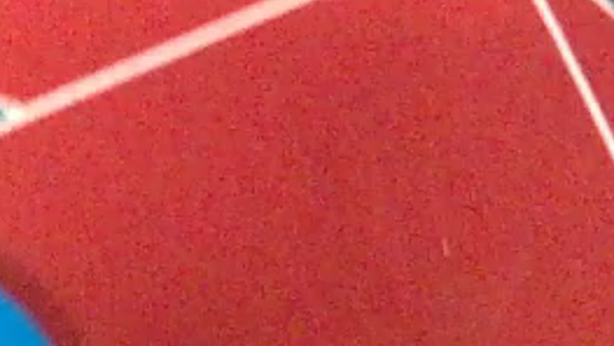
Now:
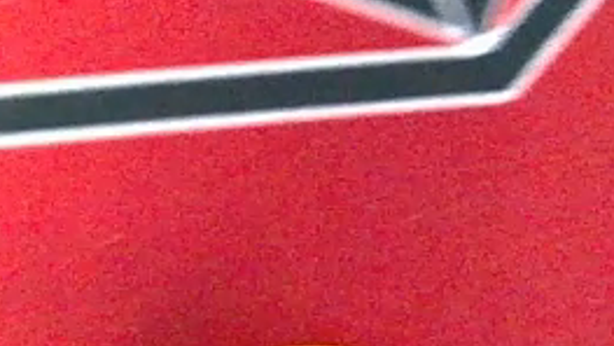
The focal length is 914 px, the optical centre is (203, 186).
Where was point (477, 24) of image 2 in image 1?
out of view
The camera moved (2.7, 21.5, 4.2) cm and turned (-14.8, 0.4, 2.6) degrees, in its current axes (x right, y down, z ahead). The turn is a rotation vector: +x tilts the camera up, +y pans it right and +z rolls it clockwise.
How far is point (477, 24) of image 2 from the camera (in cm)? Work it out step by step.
Match in image 1: out of view, so can't triangulate
Estimated depth ≈ 9.4 cm
